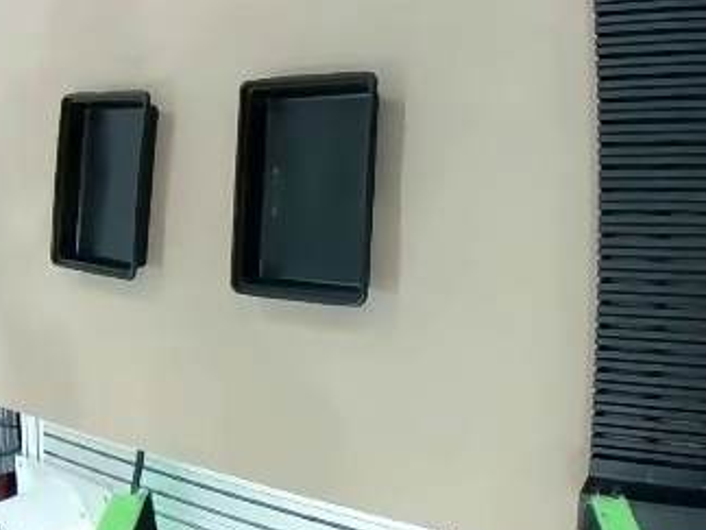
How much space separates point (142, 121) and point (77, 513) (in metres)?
0.61

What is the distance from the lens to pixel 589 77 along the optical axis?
21.61 inches

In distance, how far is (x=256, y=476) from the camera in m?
0.72

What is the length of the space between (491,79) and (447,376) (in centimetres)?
23.8

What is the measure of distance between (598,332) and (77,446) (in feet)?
2.72

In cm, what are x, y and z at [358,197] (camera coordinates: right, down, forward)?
(0.5, -5.7, 65.5)

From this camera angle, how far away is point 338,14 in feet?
2.16

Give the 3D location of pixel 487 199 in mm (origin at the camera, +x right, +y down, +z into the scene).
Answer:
(104, -51, 596)

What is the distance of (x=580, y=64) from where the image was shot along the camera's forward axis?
21.75 inches

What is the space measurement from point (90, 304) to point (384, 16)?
459mm

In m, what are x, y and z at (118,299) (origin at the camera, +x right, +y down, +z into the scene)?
(-0.253, 0.037, 0.816)

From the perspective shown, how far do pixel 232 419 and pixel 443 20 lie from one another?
1.371ft

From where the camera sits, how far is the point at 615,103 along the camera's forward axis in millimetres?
520

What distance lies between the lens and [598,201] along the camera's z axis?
550 mm

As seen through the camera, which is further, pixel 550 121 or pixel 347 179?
pixel 347 179

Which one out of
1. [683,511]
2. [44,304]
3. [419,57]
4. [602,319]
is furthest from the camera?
[44,304]

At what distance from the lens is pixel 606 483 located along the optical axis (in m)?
0.52

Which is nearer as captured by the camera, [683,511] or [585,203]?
[683,511]

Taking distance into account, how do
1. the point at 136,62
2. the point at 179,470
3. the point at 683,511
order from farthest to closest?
1. the point at 179,470
2. the point at 136,62
3. the point at 683,511

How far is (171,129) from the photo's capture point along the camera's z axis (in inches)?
30.20

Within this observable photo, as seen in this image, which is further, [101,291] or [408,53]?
[101,291]

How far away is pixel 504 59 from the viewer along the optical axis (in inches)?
22.98

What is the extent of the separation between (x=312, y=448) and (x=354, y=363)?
93 mm
